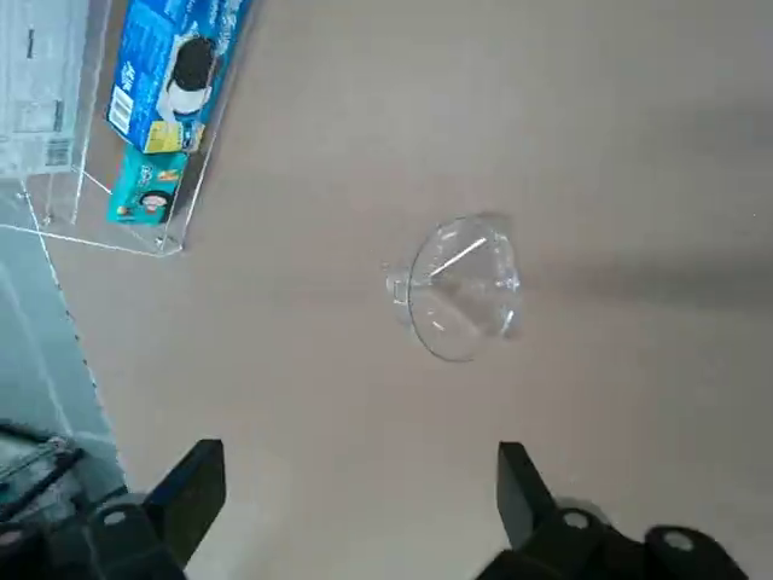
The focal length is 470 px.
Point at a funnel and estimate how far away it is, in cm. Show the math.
Position in the image: (460, 286)
Endpoints: (431, 234), (500, 338)
Apparent size = √((500 − 431)² + (338 − 234)²) = 125 px
Actual size ≈ 11.1 cm
Distance = focal length × actual size / apparent size = 470 × 11.1 / 125 = 41.7 cm
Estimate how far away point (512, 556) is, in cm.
7.8
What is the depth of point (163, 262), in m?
0.56
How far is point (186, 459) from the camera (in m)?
0.12
